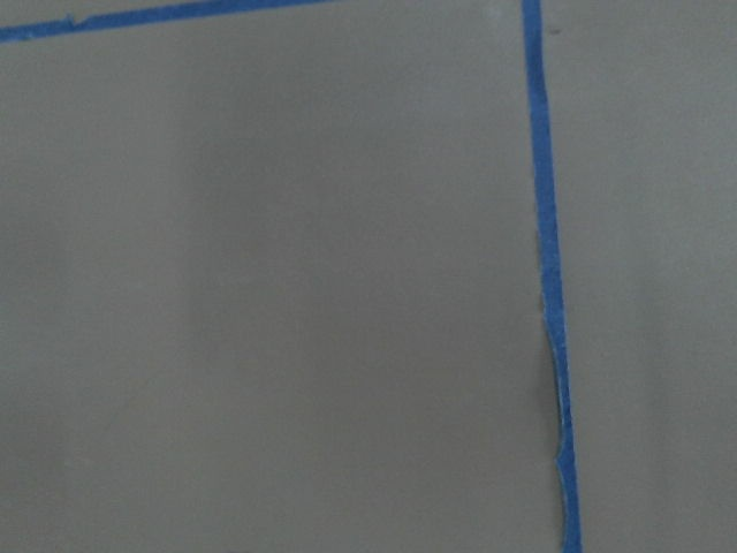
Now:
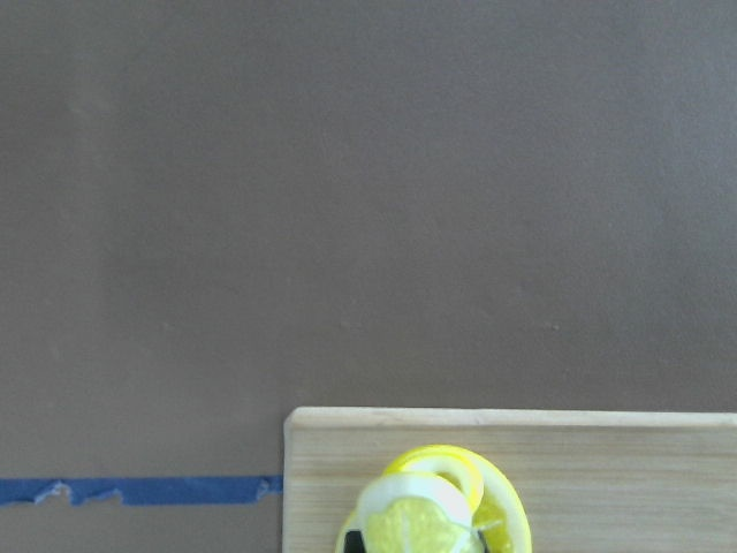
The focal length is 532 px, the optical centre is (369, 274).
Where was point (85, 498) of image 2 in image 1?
out of view
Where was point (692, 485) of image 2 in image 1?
out of view
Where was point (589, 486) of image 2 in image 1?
out of view
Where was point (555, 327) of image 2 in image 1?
out of view
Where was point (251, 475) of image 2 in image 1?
out of view
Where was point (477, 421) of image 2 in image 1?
out of view
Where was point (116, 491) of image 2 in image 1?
out of view
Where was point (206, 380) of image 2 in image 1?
out of view
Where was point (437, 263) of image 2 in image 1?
out of view
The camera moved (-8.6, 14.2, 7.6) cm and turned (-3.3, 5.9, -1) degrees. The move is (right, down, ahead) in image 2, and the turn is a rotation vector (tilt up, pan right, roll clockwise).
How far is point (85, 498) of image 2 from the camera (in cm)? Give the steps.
Same point in image 1: out of view, so can't triangulate
Depth ≈ 19.9 cm
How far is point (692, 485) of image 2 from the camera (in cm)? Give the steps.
Same point in image 1: out of view, so can't triangulate
Depth ≈ 17.6 cm
